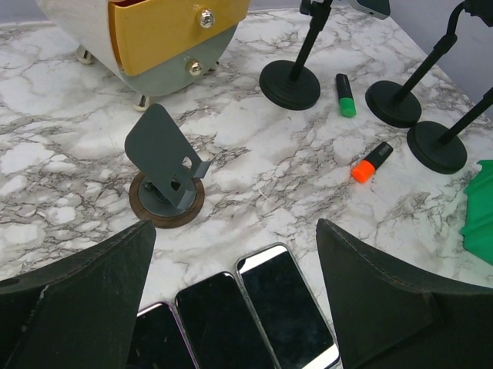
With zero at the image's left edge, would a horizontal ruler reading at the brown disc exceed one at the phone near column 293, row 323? no
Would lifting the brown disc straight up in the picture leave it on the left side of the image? yes
